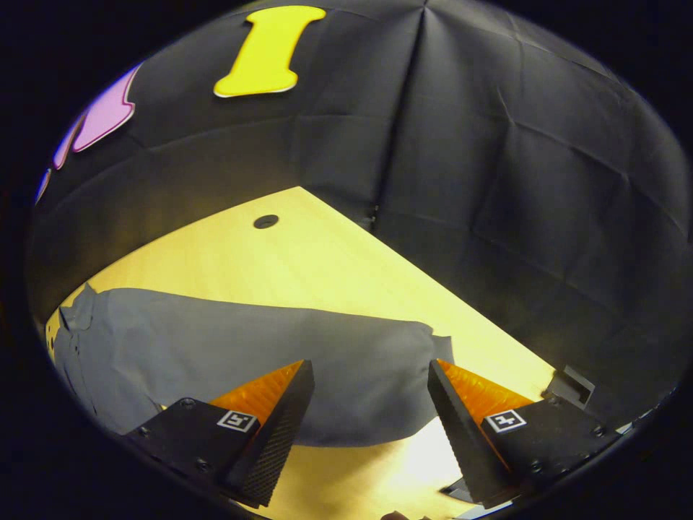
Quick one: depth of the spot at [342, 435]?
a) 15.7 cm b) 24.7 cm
a

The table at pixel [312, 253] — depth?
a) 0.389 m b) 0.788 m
a

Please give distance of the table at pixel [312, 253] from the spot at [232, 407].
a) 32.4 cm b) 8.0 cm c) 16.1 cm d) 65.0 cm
a

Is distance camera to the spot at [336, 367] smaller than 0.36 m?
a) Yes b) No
a

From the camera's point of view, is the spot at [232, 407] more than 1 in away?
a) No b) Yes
b

